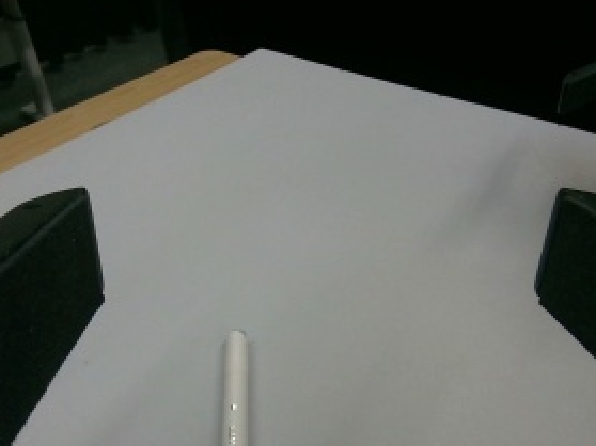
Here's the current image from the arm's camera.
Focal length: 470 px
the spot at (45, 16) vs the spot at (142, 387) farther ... the spot at (45, 16)
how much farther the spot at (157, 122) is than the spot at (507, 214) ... 103 millimetres
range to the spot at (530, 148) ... 450 millimetres
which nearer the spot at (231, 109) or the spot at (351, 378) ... the spot at (351, 378)
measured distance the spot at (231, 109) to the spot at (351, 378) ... 335 millimetres
